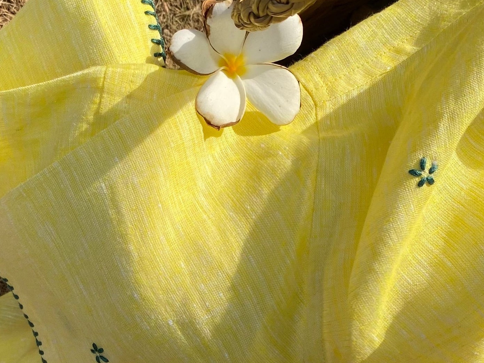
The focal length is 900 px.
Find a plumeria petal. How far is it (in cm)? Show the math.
Location: (273, 92)
Edge pixels: (250, 65), (294, 116)
Apparent span = √((294 - 250)² + (116 - 65)²) = 67 px
Physical span ≈ 3.5 cm
Distance from the camera = focal length · physical span / apparent span = 900 · 3.5 / 67 = 47.0 cm
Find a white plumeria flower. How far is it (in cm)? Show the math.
Location: (240, 66)
Edge pixels: (178, 30), (299, 102)
Apparent span = √((299 - 178)² + (102 - 30)²) = 141 px
Physical span ≈ 7.4 cm
Distance from the camera = focal length · physical span / apparent span = 900 · 7.4 / 141 = 47.2 cm
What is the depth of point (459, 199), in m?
0.504
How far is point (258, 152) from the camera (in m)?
0.520
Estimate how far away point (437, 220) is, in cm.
49.9
